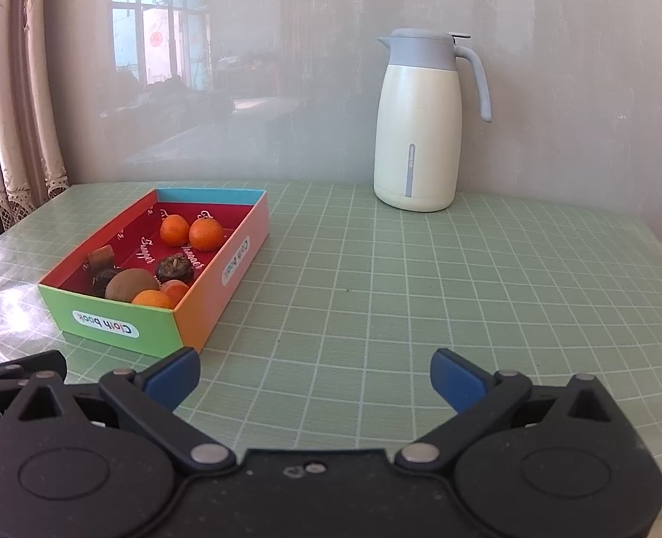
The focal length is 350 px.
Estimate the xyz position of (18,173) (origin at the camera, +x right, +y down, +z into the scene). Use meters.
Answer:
(-0.702, -0.216, 0.554)

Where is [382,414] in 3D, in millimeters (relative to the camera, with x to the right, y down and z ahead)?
(35, 98, 225)

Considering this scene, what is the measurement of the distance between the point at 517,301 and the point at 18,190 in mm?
950

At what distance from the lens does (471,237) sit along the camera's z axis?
1.438 feet

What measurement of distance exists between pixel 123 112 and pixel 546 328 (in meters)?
0.798

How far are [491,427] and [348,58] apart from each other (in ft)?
1.910

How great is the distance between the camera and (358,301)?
1.087 feet

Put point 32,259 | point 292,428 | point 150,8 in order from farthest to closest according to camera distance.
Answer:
point 150,8
point 32,259
point 292,428

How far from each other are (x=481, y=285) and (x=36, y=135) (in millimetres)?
911

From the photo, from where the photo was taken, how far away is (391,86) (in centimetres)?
43.5

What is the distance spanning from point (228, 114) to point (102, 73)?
0.324 metres

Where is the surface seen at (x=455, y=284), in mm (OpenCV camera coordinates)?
(129, 16, 354)

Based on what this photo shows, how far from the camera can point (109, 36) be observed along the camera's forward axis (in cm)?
51.0

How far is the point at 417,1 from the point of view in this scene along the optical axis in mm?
438

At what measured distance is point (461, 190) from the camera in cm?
59.1

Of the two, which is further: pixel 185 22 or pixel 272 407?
pixel 185 22

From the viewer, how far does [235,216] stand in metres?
0.438

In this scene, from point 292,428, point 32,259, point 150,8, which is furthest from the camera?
point 150,8

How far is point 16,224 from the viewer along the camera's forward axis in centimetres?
47.6

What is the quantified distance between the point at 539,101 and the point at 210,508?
0.664 meters

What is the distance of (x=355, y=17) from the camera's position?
1.541ft

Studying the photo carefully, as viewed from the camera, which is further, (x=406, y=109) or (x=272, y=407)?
(x=406, y=109)
